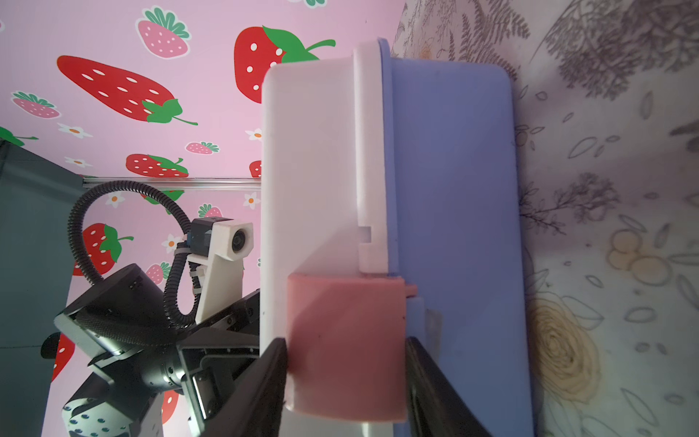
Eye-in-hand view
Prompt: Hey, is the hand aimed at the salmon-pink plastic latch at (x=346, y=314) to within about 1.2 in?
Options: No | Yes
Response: Yes

